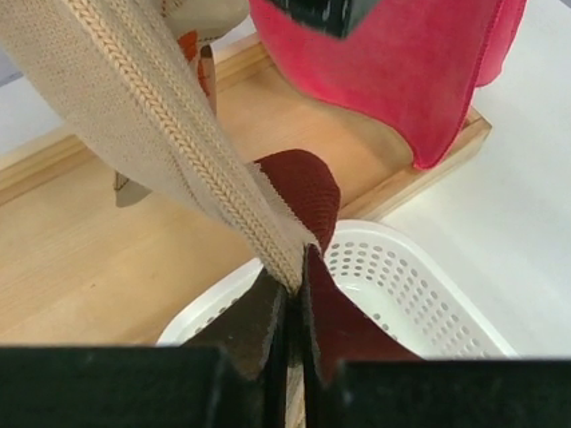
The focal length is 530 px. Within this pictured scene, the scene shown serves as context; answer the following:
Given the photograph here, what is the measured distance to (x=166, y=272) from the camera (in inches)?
19.27

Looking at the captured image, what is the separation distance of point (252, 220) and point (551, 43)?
65.7cm

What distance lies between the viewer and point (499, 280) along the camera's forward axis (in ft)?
1.617

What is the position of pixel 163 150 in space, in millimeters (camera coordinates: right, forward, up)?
(-27, 117, 14)

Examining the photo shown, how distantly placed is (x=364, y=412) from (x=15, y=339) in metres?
0.497

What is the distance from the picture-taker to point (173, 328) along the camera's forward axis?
0.384 meters

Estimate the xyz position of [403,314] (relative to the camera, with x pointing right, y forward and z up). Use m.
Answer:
(0.104, 0.466, -0.089)

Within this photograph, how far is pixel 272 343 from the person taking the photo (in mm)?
84

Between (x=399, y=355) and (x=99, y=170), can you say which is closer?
(x=399, y=355)

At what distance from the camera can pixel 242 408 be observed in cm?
4.7

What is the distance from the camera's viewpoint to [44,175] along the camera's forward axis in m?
0.520

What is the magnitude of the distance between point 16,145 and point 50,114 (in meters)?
0.048

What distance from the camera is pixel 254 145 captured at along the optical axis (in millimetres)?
551

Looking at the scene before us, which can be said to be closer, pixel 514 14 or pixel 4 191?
pixel 514 14

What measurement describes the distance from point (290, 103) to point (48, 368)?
55.7 cm

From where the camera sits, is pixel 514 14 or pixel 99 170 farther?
pixel 99 170

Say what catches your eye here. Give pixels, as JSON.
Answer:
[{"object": "striped sock", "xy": [131, 95]}]

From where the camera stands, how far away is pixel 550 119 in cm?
57.8
